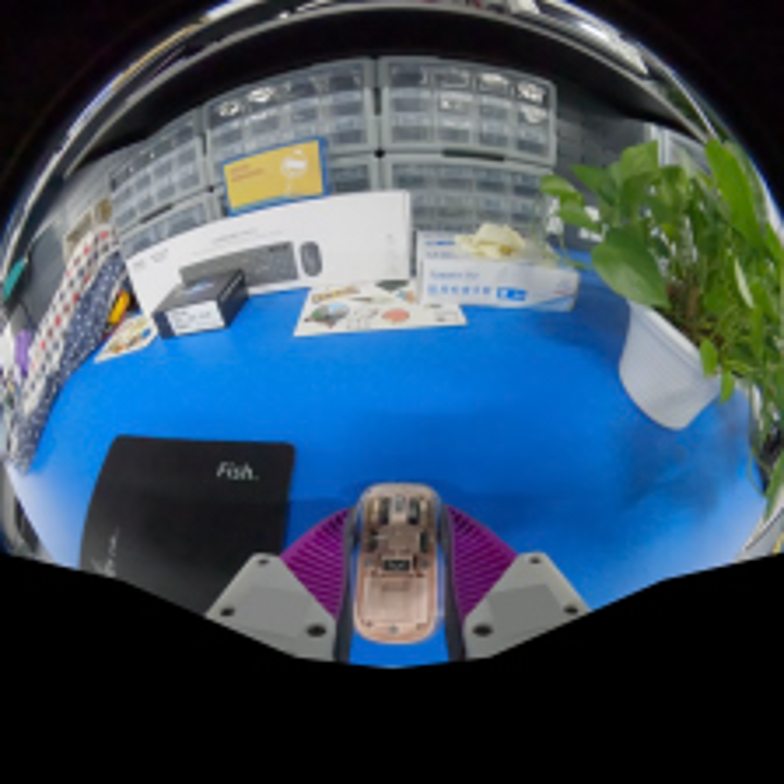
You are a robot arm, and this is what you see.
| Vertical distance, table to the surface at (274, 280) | 25 millimetres. |
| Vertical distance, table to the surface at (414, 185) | 144 millimetres. |
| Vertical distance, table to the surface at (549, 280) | 47 millimetres. |
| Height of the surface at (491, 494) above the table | 0 millimetres. |
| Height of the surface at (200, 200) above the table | 188 millimetres. |
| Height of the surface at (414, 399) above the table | 0 millimetres. |
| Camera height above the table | 204 millimetres. |
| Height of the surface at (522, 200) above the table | 129 millimetres. |
